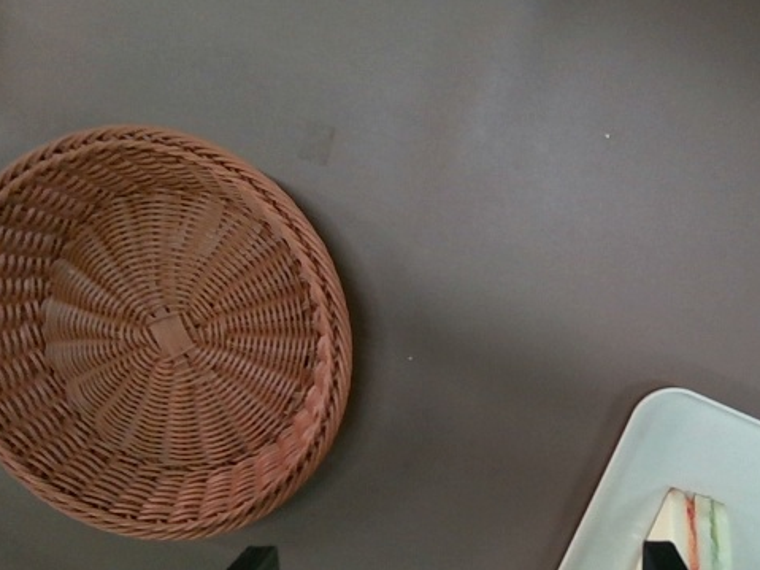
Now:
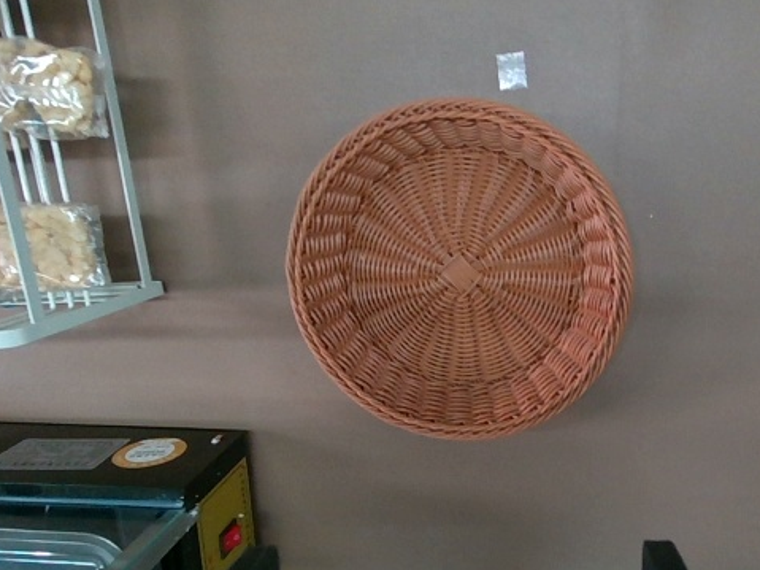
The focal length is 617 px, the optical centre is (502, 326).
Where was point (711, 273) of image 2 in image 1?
[454, 447]
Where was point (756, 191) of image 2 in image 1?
[531, 378]
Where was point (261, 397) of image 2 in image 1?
out of view
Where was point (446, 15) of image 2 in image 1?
[265, 52]
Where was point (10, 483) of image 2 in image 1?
out of view
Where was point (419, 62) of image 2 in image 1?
[217, 89]
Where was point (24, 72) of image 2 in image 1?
out of view
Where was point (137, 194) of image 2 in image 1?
out of view
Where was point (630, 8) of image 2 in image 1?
[463, 131]
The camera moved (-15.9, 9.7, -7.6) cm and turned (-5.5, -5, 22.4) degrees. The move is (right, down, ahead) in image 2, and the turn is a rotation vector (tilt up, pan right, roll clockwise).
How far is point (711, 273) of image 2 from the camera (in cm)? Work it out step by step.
Match in image 1: (454, 447)
Lens distortion: small
With the camera's turn undone = (454, 447) rotated by (5.5, 5, -22.4) degrees = (545, 387)
Shift in x = 545 - 711 = -166 px
Pixels from centre = 545 - 502 = 43 px
Depth = (focal length * move right - pixels from centre * move ahead) / shift = (617 * (-15.9) - 43 * (-7.6)) / (-166) = (-9810.3 - (-326.8)) / (-166) = -9483.5 / (-166) = 57.1 cm
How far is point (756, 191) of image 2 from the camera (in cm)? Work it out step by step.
Match in image 1: (531, 378)
Lens distortion: small
With the camera's turn undone = (531, 378) rotated by (5.5, 5, -22.4) degrees = (590, 295)
Shift in x = 590 - 756 = -166 px
Pixels from centre = 590 - 502 = 88 px
Depth = (focal length * move right - pixels from centre * move ahead) / shift = (617 * (-15.9) - 88 * (-7.6)) / (-166) = (-9810.3 - (-668.8)) / (-166) = -9141.5 / (-166) = 55.1 cm
